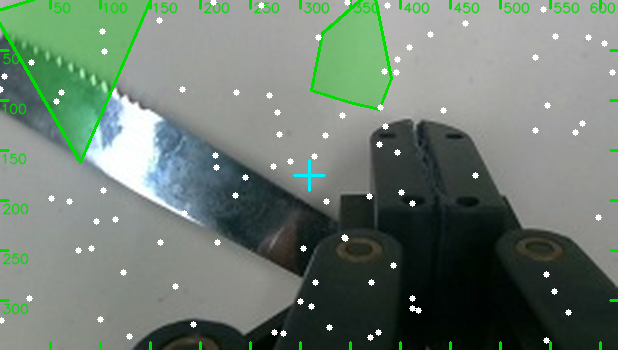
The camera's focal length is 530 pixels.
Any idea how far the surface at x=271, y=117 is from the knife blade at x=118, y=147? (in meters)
That's roughly 0.031 m.

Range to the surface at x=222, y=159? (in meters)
Around 0.111 m.

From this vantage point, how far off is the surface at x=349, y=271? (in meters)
Estimated at 0.070 m.

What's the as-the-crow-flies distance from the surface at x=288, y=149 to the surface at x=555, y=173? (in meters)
Around 0.056 m, point to point.

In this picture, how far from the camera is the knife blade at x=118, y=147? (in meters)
The knife blade at x=118, y=147 sits about 0.112 m away.

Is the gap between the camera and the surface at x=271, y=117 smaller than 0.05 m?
no

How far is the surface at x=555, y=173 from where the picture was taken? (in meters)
Approximately 0.106 m.

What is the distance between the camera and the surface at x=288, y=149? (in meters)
That's 0.110 m.

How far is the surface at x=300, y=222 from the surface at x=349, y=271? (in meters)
Around 0.040 m.

